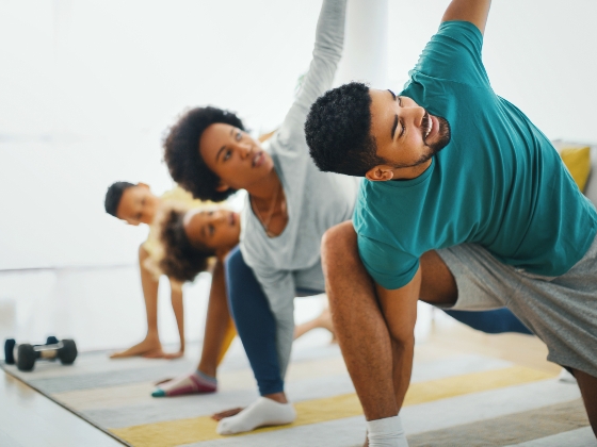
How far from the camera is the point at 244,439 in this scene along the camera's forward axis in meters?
1.80

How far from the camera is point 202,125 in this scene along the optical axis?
223cm

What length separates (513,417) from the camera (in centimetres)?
191

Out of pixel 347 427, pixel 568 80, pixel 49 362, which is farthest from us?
pixel 568 80

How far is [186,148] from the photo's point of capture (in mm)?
2236

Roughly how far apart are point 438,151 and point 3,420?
4.47 feet

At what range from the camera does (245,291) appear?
2.06 meters

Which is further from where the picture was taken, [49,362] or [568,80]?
[568,80]

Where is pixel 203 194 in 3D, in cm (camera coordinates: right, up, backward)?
(-32, 10, -232)

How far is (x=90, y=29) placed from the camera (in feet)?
16.4

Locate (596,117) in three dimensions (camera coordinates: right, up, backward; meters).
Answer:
(1.68, 0.60, -3.91)

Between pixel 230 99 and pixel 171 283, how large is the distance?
2696mm

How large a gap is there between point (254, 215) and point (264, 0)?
3.66 metres

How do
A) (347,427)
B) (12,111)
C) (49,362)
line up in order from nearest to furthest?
1. (347,427)
2. (49,362)
3. (12,111)

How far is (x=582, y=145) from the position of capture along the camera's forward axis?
3.18 m

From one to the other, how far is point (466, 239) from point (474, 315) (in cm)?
38

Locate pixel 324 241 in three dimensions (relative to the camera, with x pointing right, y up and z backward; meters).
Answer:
(0.06, -0.04, -1.58)

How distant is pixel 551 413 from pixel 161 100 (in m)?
3.98

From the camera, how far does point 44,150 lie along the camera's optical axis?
195 inches

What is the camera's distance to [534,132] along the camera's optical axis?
5.03ft

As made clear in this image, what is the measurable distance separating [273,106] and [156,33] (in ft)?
3.39

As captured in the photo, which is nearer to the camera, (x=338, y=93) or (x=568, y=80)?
(x=338, y=93)

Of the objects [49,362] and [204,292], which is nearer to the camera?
[49,362]
